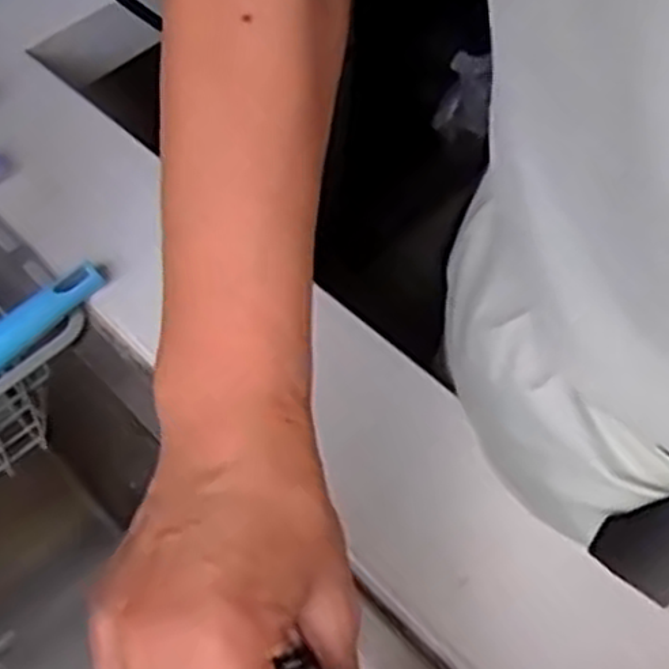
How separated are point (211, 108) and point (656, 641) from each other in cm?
25.6

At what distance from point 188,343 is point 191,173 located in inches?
2.44

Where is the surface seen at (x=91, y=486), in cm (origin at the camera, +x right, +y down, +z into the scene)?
(-17.1, 10.7, 65.6)

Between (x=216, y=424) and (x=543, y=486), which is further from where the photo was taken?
(x=543, y=486)

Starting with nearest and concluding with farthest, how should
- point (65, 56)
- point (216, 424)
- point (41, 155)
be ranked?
point (216, 424)
point (41, 155)
point (65, 56)

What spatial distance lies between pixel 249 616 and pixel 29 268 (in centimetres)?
31.2

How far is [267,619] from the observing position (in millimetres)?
267

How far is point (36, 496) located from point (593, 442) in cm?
43.4

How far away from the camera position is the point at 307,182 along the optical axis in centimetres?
31.2

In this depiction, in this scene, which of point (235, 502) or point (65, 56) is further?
point (65, 56)

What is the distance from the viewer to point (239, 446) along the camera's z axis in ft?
0.949

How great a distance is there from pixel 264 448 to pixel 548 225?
0.357ft

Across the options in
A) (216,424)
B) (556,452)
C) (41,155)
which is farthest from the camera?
(41,155)

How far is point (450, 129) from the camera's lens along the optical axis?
1.252 m

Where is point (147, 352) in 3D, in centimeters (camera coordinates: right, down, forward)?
(-9.5, 1.0, 46.9)

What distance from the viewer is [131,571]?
0.278m

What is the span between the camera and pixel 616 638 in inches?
15.18

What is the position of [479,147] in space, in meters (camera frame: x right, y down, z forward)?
(0.192, -0.252, 1.261)

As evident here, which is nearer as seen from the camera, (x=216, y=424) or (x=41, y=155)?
(x=216, y=424)

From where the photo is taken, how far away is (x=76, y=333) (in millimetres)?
488

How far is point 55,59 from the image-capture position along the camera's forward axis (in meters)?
0.623

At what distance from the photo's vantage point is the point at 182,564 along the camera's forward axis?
0.890 ft

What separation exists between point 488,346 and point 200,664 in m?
0.182
